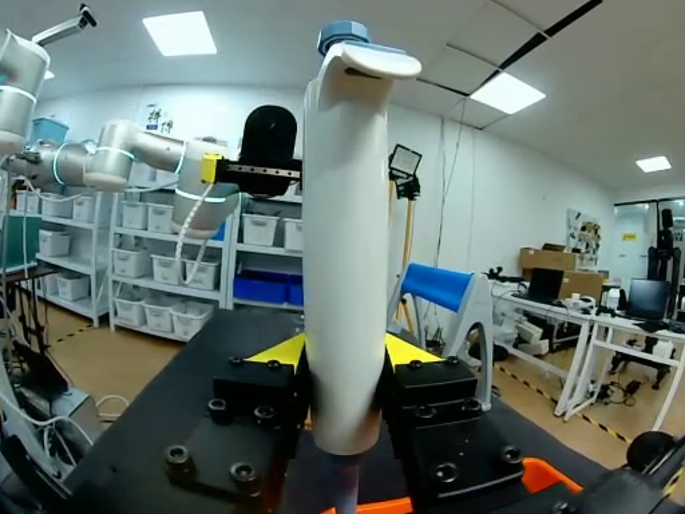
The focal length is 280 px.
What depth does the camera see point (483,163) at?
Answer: 300.3 cm.
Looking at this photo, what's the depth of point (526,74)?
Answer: 165.4 cm.
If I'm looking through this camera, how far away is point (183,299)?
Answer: 231.1 cm.
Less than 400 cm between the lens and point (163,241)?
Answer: Yes.
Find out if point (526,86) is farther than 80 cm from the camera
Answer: Yes.
